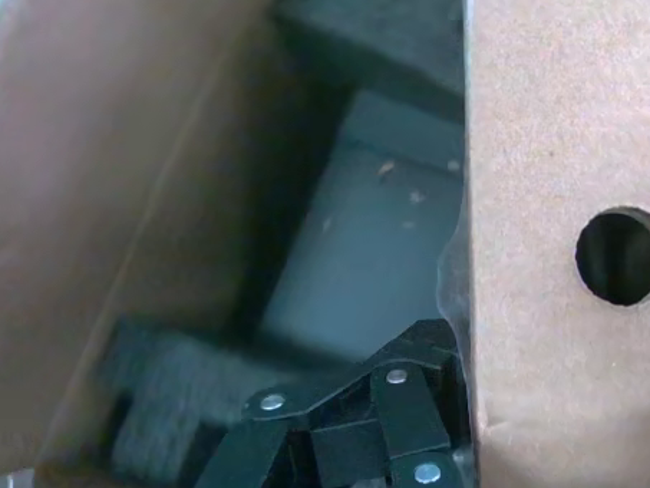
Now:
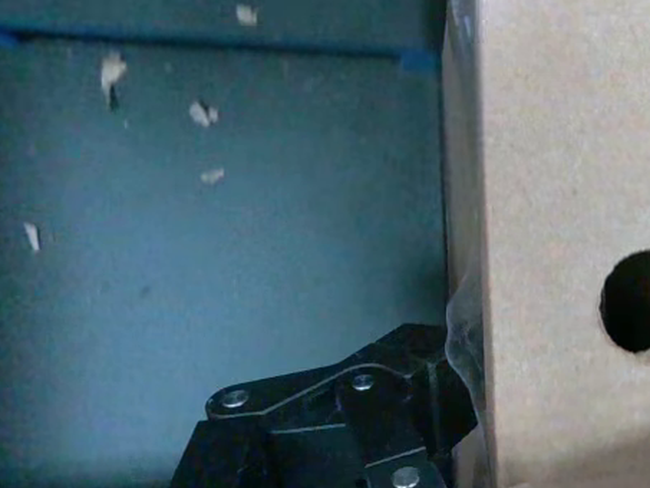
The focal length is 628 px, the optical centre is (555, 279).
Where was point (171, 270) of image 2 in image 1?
[372, 262]
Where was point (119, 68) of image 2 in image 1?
[391, 166]
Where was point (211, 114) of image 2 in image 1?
[422, 197]
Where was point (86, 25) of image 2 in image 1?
[386, 147]
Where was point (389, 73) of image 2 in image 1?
hidden
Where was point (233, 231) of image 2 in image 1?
[406, 255]
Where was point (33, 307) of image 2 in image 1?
[310, 257]
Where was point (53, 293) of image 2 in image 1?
[320, 254]
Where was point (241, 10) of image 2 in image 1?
[451, 160]
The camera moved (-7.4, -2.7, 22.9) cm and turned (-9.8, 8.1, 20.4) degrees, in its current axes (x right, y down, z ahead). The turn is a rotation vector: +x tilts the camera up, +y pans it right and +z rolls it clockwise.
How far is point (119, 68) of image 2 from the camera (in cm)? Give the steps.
Same point in image 1: (391, 166)
Lens distortion: small
Corrected for the turn = (391, 166) rotated by (9.8, -8.1, -20.4) degrees = (232, 132)
Parallax in x = 232 − 119 = 113 px
Pixels from centre = 232 − 555 = -323 px
Depth = (focal length × move right − pixels from centre × move ahead) / parallax = (628 × (-7.4) − (-323) × 22.9) / 113 = (-4647.2 − (-7396.7)) / 113 = 2749.5 / 113 = 24.3 cm
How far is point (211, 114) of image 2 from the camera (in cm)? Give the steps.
Same point in image 1: (422, 197)
Lens distortion: small
Corrected for the turn = (422, 197) rotated by (9.8, -8.1, -20.4) degrees = (279, 153)
Parallax in x = 279 − 211 = 68 px
Pixels from centre = 279 − 555 = -276 px
Depth = (focal length × move right − pixels from centre × move ahead) / parallax = (628 × (-7.4) − (-276) × 22.9) / 68 = (-4647.2 − (-6320.4)) / 68 = 1673.2 / 68 = 24.6 cm
